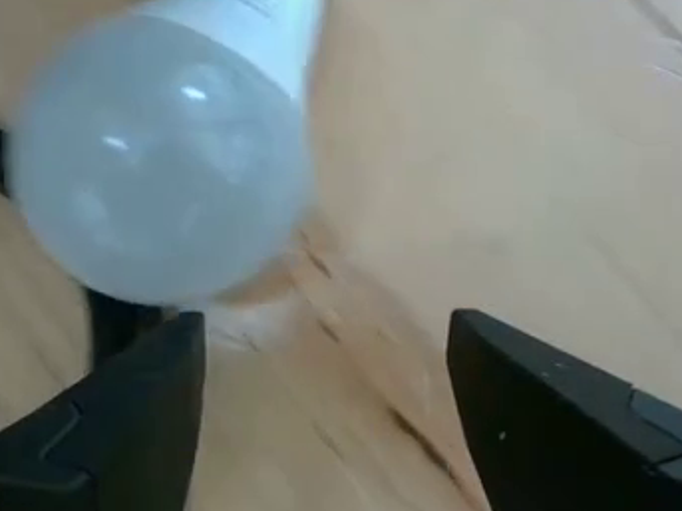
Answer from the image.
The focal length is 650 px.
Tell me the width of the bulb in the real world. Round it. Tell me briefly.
In reality, the bulb is 5 centimeters wide.
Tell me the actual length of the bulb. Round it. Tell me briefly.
In the real world, the longest dimension of the bulb is about 7 centimeters.
